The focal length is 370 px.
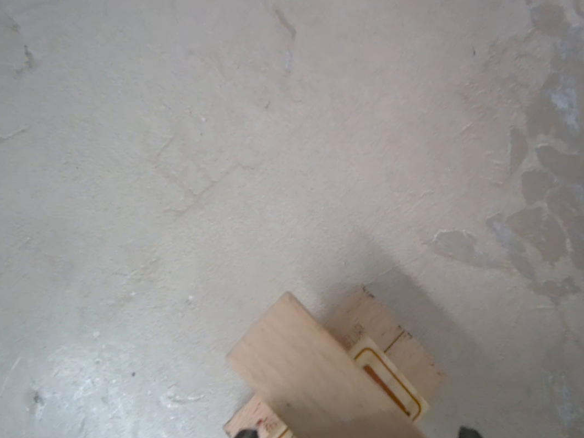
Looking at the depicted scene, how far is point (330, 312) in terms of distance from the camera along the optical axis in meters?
0.161

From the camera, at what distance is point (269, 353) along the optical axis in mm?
105

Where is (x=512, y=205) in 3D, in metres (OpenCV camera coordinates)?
(0.105, -0.006, 0.161)

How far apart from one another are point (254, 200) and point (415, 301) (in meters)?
0.085

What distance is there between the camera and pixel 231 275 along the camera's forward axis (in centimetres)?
17.0

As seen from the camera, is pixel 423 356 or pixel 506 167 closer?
pixel 423 356

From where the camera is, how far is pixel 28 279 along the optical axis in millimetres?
180

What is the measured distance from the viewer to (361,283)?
6.38 inches

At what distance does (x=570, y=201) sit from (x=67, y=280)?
0.230 m

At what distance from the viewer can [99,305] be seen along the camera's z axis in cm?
17.4

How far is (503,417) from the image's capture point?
143 mm

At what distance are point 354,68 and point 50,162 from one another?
144mm

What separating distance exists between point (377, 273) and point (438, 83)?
93 millimetres

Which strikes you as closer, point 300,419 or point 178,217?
point 300,419

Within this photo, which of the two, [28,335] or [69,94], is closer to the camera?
[28,335]

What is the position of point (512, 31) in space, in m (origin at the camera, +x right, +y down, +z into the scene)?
(0.113, -0.090, 0.179)

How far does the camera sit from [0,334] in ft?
0.577
